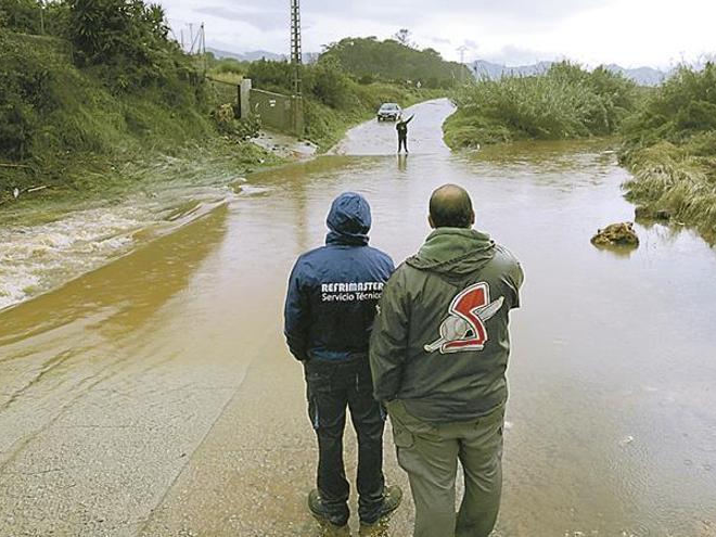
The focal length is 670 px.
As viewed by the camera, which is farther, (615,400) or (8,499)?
(615,400)

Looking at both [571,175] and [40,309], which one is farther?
[571,175]

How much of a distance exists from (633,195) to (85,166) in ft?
44.6

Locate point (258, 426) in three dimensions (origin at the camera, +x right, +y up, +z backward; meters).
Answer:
(-0.73, -1.16, -4.95)

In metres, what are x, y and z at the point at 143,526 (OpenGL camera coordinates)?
(-1.18, -1.43, -3.75)

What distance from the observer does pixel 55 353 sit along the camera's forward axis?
6708 millimetres

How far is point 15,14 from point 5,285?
1560cm

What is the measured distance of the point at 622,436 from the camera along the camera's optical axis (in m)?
4.84

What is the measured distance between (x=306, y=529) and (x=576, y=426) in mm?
2336

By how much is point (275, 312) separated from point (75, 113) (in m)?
13.3

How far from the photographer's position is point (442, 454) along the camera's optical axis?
2.90m

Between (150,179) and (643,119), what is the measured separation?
21036mm

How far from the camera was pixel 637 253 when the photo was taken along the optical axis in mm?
10696

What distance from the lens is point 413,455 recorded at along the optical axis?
2959 mm

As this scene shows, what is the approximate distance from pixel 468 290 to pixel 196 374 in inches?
154

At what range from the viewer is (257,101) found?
32.6 m

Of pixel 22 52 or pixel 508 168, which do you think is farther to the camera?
pixel 508 168

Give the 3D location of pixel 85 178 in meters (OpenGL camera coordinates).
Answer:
(-6.66, 2.20, -16.60)

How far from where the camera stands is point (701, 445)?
4.72 metres

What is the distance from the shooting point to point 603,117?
4065 cm

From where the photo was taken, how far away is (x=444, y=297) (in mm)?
2748

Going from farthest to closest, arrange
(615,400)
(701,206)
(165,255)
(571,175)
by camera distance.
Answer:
1. (571,175)
2. (701,206)
3. (165,255)
4. (615,400)

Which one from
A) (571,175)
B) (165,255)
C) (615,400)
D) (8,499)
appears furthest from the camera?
(571,175)
